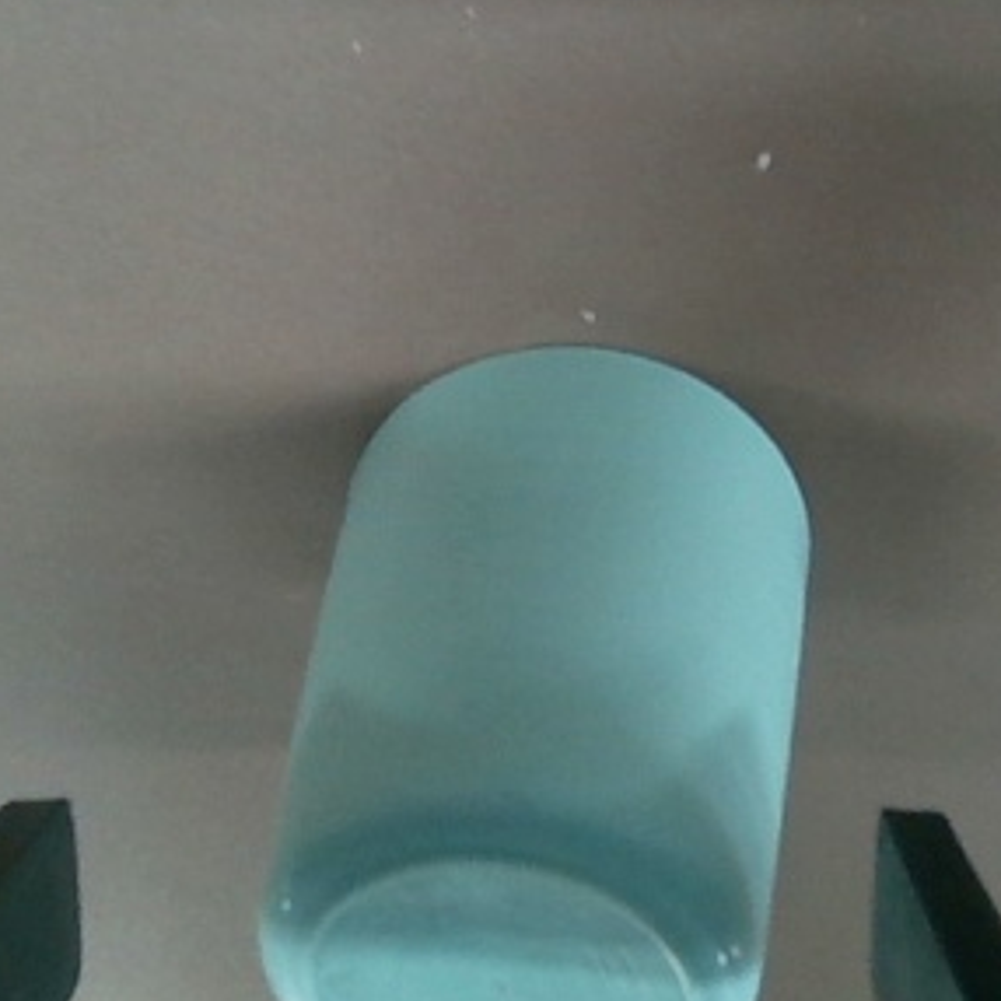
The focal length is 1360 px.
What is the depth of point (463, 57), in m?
0.183
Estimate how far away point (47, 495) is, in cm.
22.4
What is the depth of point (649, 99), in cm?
18.4
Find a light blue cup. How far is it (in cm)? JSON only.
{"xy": [519, 894], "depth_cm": 13.5}
